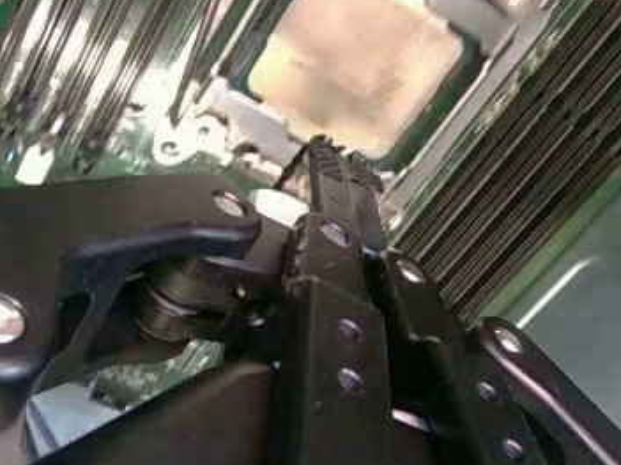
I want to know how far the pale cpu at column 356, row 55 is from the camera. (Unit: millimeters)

173 millimeters.

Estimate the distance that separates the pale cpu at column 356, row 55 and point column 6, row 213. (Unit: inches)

4.3 inches.

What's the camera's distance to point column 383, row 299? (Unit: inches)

4.7 inches.

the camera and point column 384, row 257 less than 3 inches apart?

No.

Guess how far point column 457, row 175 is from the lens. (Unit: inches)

7.9 inches.

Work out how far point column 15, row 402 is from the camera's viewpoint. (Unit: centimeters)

6.8 centimeters.

